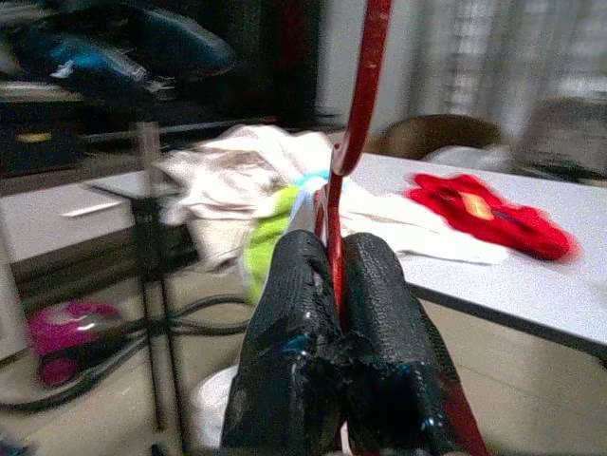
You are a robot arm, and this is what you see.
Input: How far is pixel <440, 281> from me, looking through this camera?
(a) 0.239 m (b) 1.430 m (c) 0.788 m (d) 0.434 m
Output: d
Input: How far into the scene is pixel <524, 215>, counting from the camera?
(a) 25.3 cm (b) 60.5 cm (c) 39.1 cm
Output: b
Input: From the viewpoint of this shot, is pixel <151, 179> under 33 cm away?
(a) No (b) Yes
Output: a
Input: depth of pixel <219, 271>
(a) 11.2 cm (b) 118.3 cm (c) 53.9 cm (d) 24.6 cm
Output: c
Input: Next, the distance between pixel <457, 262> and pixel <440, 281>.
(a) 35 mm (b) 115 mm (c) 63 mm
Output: c
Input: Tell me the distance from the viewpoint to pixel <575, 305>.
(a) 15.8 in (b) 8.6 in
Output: a
